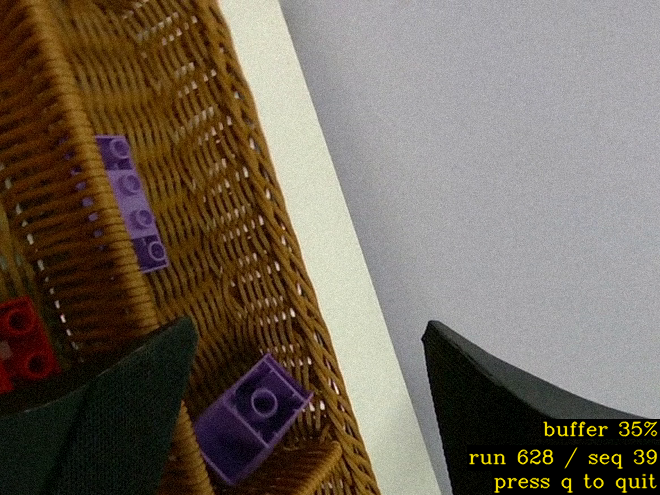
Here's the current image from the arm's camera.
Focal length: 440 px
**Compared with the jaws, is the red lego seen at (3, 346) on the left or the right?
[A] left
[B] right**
[A]

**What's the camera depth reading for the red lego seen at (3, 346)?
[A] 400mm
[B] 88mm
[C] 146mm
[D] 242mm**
[C]

